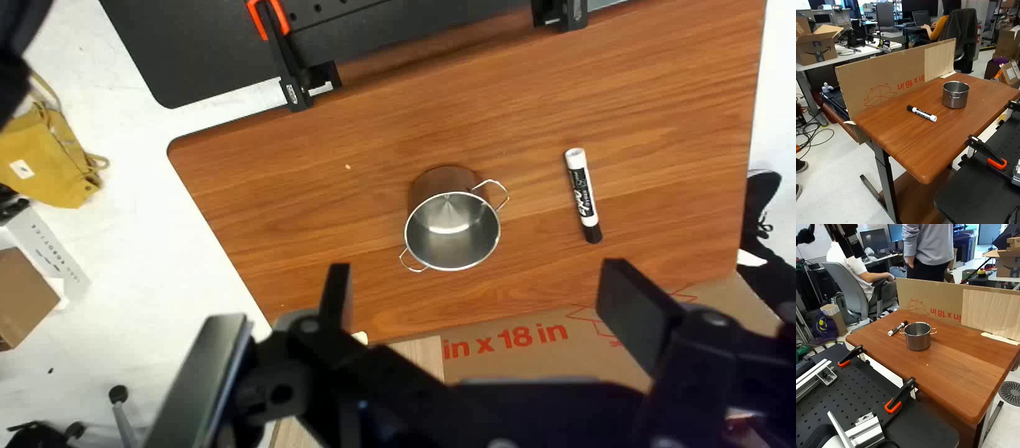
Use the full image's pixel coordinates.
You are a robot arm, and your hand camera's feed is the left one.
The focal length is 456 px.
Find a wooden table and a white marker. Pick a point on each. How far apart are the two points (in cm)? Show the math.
Wooden table: pixel (298, 185), depth ≈ 52.7 cm
White marker: pixel (581, 190), depth ≈ 49.8 cm
Difference in the image plane ≈ 31.6 cm
Depth difference = 52.7 − 49.8 = 2.9 cm
Straight-line distance = √(difference in the image plane² + depth difference²) = √(31.6² + 2.9²) = 31.7 cm
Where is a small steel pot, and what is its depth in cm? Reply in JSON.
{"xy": [451, 241], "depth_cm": 53.2}
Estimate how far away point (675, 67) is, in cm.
44.0
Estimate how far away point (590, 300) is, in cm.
60.4
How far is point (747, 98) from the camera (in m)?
0.455
